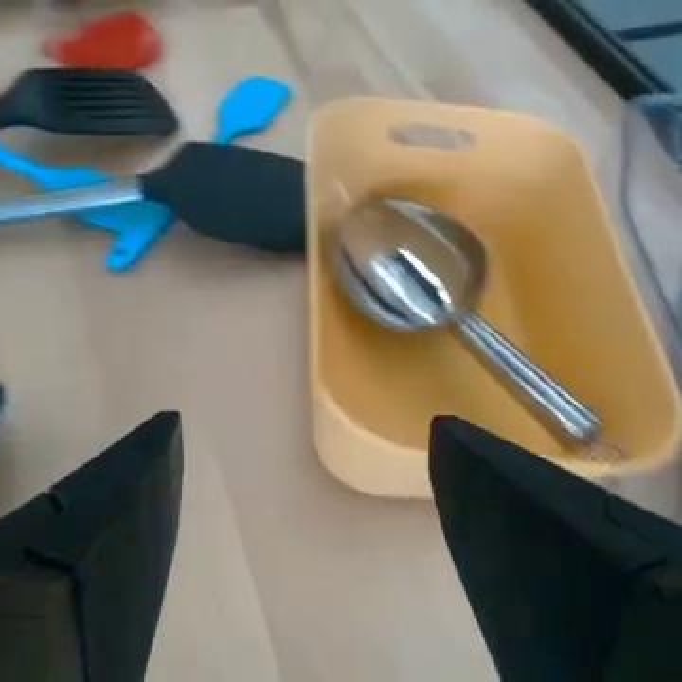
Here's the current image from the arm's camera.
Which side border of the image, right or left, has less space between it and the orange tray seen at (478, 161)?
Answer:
right
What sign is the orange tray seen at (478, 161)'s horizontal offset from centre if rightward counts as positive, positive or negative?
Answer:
positive
